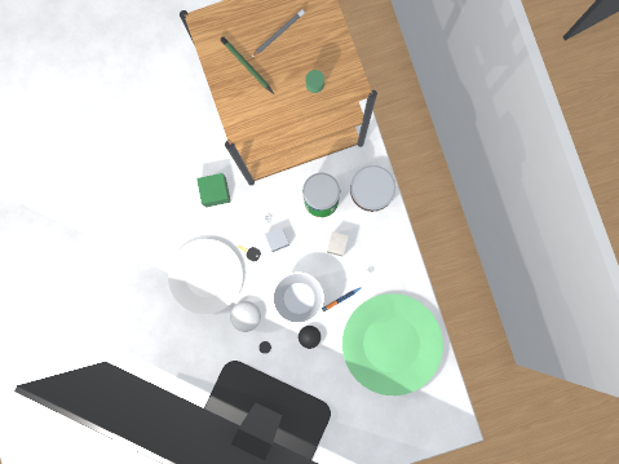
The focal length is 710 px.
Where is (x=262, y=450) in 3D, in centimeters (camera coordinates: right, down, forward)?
(-6.8, 32.0, 103.9)

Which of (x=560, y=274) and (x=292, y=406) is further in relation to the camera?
(x=560, y=274)

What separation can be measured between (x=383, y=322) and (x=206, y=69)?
0.58 m

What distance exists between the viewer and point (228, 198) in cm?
131.9

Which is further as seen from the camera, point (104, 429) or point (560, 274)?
point (560, 274)

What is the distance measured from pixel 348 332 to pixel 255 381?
195 mm

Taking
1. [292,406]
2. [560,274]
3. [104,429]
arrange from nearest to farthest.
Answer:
[104,429] → [292,406] → [560,274]

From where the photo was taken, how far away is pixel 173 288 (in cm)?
132.8

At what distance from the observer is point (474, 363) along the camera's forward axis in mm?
2058

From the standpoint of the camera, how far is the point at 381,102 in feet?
7.02

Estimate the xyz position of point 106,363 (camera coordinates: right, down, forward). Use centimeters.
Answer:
(-34.1, 22.2, 119.2)

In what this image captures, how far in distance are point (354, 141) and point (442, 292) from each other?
0.86m

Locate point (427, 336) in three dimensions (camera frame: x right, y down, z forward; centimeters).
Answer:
(21.9, 19.5, 131.8)

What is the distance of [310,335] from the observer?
129.0 cm

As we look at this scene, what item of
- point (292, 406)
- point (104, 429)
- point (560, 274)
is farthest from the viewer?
point (560, 274)

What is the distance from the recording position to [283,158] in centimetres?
135.1

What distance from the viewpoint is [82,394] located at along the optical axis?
94.5cm

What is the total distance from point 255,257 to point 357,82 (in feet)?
1.45

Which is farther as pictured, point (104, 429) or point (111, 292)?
point (111, 292)

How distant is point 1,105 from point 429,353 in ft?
3.14

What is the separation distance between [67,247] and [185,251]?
9.07 inches

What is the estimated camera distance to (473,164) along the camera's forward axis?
1.83 meters

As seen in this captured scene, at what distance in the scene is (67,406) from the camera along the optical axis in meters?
0.87
